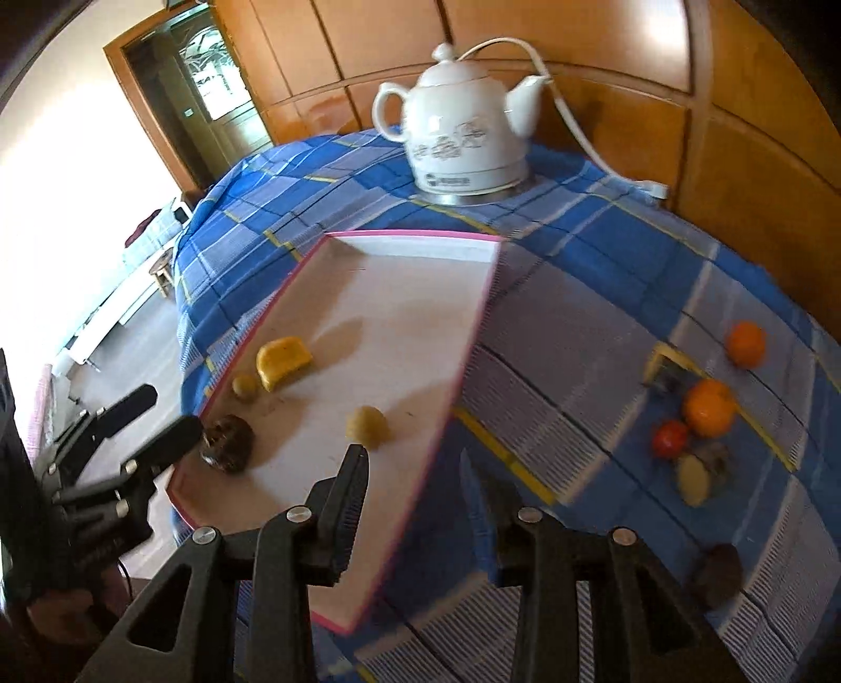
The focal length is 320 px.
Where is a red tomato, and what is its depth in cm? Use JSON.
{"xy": [670, 440], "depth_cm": 14.3}
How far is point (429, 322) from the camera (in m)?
0.245
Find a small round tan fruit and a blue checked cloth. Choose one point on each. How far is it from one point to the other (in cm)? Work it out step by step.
Small round tan fruit: pixel (366, 427), depth ≈ 18.9 cm
Blue checked cloth: pixel (600, 276), depth ≈ 23.6 cm
Gap across the image ≈ 21.9 cm
Depth gap = 23.6 - 18.9 = 4.7 cm
Total distance = √(gap across the image² + depth gap²) = √(21.9² + 4.7²) = 22.4 cm
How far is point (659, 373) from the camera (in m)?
0.161
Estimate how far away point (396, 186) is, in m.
0.396
